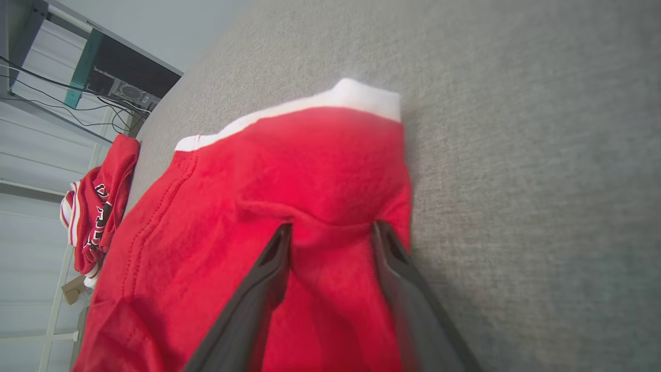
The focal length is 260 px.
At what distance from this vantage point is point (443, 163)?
0.281ft

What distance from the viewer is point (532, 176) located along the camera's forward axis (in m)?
0.069

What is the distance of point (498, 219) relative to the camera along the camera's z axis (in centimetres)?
7.3

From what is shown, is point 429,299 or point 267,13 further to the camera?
point 267,13

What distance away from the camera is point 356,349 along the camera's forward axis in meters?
0.087

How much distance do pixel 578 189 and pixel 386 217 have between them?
0.055 metres

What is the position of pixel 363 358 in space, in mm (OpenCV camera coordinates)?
(11, 51, 84)

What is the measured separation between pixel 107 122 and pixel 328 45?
245.2 centimetres

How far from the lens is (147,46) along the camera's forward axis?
67.7cm

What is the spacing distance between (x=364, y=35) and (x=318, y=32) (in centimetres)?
4.1

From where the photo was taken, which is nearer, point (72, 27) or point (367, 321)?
point (367, 321)

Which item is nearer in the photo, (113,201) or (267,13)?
(267,13)

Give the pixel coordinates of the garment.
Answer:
(310, 170)

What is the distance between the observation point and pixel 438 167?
0.086 metres

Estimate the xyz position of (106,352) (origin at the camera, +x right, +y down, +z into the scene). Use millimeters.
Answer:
(-102, 67, 112)

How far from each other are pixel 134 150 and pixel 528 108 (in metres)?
0.497

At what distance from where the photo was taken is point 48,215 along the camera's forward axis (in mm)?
1756

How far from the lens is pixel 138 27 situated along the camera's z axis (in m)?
0.620
